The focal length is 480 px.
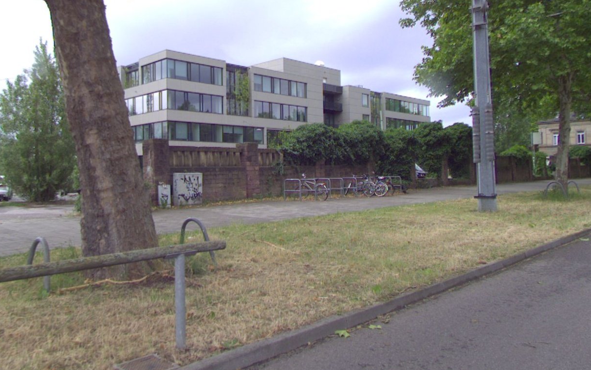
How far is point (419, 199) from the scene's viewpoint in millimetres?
21081

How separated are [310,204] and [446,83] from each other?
868 centimetres

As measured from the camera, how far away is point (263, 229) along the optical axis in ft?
35.6

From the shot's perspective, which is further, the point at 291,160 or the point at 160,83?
the point at 160,83

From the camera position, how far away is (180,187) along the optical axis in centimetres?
1708

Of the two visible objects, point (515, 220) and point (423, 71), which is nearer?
point (515, 220)

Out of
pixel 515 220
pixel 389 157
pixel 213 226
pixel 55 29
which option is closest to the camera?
pixel 55 29

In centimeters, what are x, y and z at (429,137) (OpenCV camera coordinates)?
(891, -312, 3438)

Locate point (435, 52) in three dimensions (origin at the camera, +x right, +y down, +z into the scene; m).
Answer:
(6.15, -5.69, 22.50)

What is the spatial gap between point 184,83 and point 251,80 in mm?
12316

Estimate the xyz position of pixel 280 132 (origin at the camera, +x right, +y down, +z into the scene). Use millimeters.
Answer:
(-2375, -7634, 73492)

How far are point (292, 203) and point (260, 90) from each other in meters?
53.4

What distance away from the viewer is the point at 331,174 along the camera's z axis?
25.0 meters

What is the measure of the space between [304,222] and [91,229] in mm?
7198

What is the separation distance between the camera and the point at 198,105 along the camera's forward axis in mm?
64040

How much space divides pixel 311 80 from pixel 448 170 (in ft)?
156

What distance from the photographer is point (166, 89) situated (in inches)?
2267

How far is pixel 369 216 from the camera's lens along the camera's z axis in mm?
14153

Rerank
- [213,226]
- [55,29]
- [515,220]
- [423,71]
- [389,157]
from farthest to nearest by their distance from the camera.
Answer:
[389,157] > [423,71] > [515,220] > [213,226] > [55,29]

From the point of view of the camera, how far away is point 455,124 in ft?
125

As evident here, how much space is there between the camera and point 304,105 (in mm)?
77985

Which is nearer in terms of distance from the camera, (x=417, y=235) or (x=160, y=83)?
(x=417, y=235)

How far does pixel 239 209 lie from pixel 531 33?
11863 millimetres
